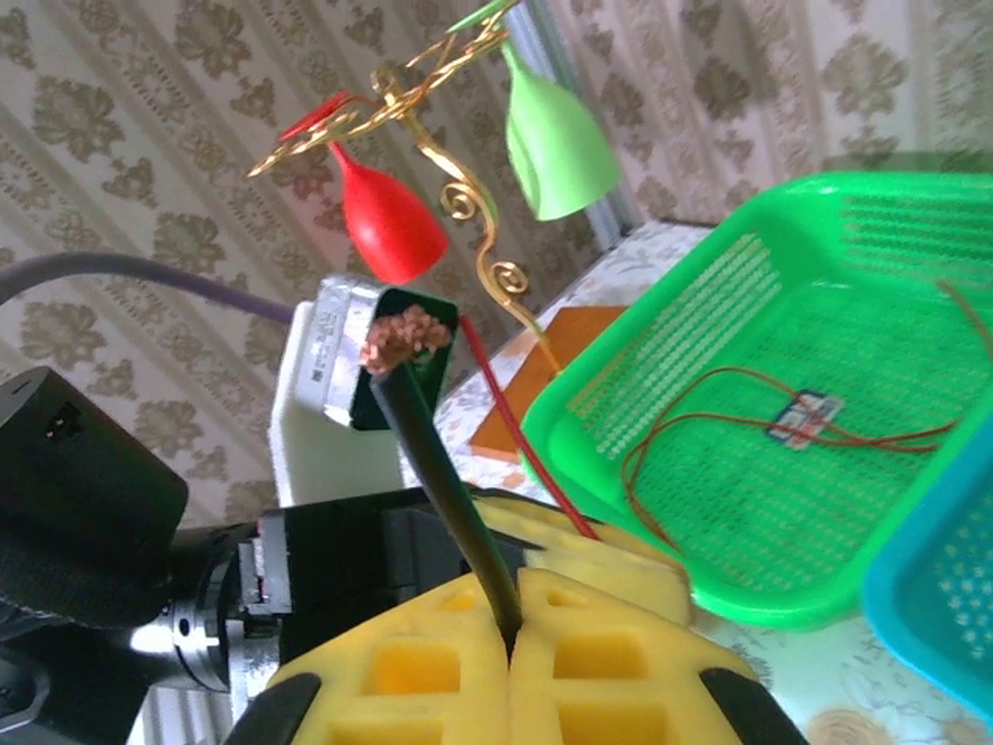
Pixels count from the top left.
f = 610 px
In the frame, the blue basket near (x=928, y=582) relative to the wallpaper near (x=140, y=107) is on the right.
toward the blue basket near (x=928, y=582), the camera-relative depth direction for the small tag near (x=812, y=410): closer
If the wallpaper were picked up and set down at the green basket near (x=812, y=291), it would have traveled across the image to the right.
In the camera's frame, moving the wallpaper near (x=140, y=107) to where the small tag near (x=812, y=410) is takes 568 mm to the right, 270 mm down and 84 mm back.
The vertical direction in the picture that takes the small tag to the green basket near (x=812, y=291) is up.
